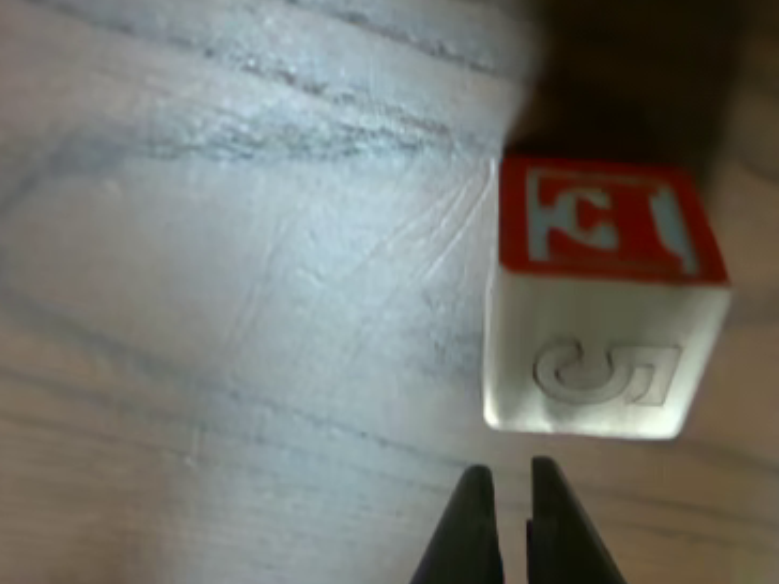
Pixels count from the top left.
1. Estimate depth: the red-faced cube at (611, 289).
Approximately 8 centimeters
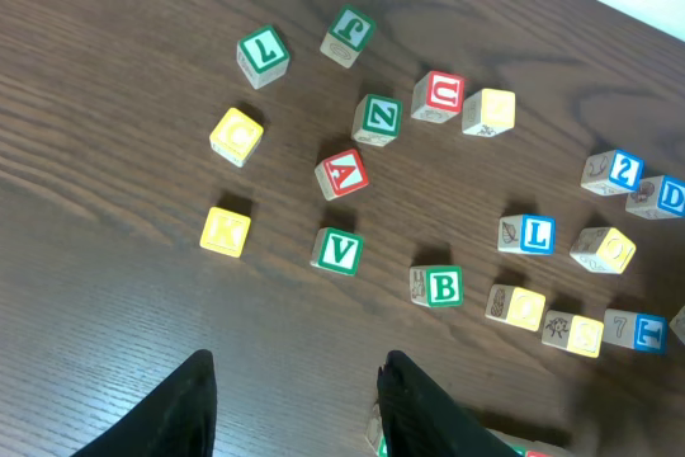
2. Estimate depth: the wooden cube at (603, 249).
Approximately 34 centimeters
